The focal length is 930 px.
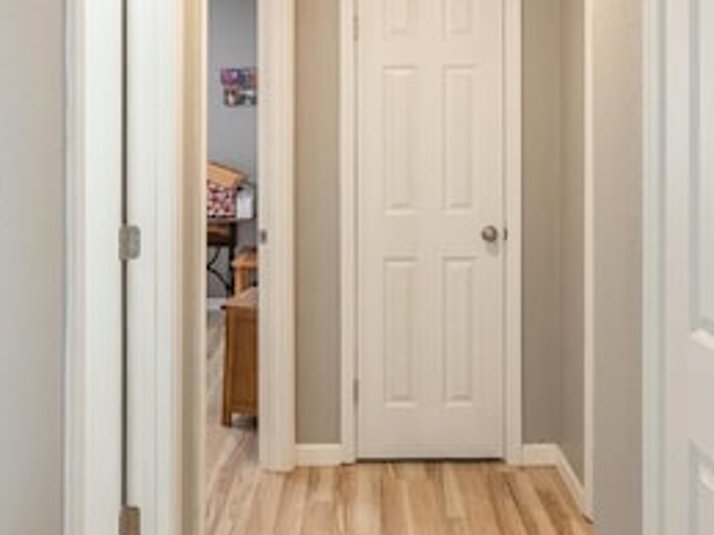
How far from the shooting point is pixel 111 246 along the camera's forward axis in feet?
7.86

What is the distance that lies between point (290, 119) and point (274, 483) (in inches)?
55.0

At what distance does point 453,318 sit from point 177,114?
66.8 inches

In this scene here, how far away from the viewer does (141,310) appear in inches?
96.5

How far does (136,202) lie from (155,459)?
25.6 inches

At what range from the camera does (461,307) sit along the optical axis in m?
3.77

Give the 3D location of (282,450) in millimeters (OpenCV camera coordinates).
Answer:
(-277, 710, 3791)

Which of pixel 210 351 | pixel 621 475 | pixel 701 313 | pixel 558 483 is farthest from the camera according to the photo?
pixel 210 351

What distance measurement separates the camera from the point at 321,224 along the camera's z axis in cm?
376

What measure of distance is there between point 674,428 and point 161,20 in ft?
5.27

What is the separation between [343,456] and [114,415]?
1.56m

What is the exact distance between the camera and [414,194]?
3.73 metres

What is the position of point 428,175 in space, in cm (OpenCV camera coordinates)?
(29, -38, 371)

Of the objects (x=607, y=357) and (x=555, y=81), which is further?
(x=555, y=81)

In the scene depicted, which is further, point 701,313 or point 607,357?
point 607,357

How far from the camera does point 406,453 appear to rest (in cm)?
386

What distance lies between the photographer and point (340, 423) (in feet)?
12.7

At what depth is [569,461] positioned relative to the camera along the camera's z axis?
11.7ft

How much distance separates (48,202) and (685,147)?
1.07 m

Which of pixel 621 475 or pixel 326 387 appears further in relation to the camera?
pixel 326 387

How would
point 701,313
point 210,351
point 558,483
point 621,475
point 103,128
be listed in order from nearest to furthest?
point 701,313
point 621,475
point 103,128
point 558,483
point 210,351

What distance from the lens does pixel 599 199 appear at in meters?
2.02

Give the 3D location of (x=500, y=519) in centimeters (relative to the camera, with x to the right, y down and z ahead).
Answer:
(51, 87, 328)
